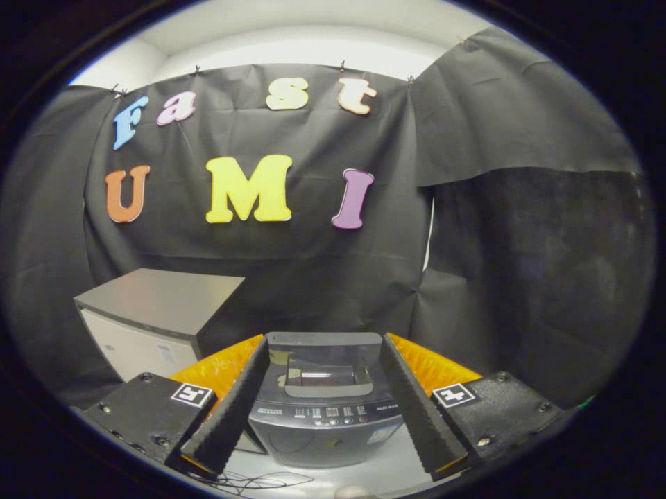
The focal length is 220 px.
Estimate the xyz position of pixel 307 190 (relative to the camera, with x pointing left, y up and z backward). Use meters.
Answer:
(0.101, 0.273, -0.867)

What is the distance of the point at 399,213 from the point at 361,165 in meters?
0.293

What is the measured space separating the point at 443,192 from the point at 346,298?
706mm

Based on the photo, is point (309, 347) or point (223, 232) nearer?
point (309, 347)

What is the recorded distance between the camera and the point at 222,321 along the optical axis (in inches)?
14.96

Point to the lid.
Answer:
(325, 371)

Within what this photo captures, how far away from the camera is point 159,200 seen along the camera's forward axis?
72.6 centimetres

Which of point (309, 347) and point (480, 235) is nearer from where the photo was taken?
point (309, 347)

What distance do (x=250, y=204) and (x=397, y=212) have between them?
24.22 inches

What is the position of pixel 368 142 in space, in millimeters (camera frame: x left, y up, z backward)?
(-158, 539, -866)

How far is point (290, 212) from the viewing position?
870 mm

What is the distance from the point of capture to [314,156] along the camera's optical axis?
33.01 inches

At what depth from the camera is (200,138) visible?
2.341 feet

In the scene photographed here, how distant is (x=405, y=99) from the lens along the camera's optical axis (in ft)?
2.683

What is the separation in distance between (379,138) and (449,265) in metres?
0.694

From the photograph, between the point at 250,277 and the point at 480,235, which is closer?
the point at 480,235

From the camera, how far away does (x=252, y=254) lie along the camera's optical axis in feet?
2.883

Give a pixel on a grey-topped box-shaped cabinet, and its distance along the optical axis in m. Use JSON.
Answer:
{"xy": [156, 312], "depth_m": 0.297}

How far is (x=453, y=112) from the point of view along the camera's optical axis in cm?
55.9
